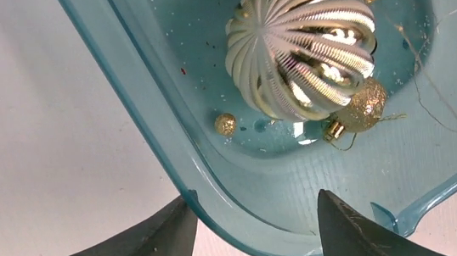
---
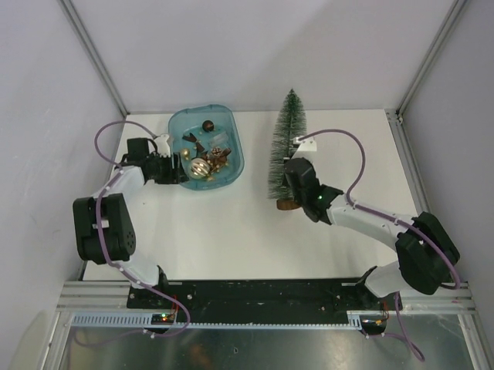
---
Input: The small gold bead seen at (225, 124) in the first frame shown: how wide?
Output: 0.013 m
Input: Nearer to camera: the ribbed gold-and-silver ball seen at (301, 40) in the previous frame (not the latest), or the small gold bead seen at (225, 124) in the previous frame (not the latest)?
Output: the ribbed gold-and-silver ball
